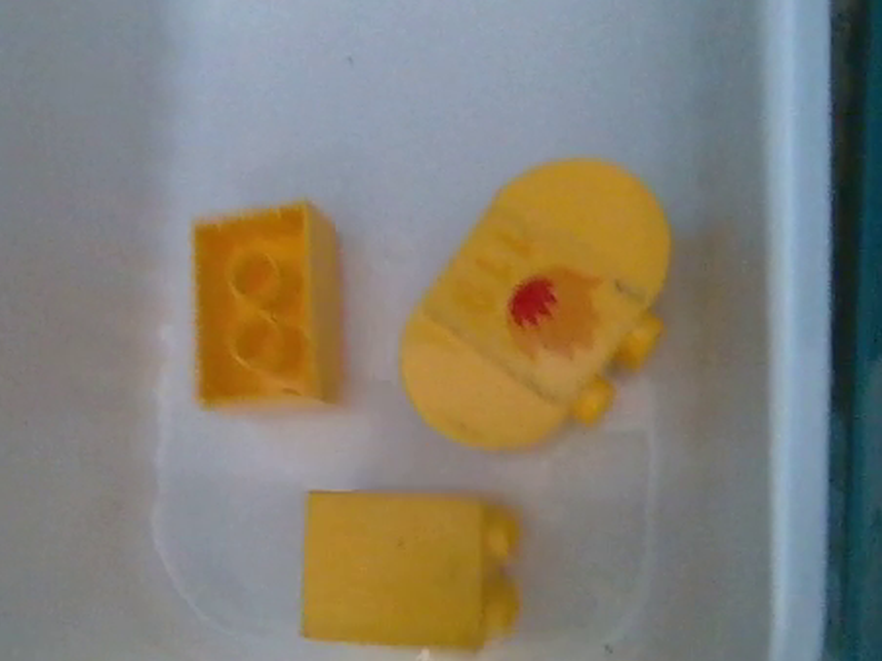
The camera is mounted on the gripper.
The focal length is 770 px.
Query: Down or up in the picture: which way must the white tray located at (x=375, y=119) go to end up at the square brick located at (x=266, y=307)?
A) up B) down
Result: B
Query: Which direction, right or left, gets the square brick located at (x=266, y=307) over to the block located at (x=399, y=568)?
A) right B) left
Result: A
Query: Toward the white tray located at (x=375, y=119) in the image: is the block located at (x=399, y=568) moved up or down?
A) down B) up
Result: B
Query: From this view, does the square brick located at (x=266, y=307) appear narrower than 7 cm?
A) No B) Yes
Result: B
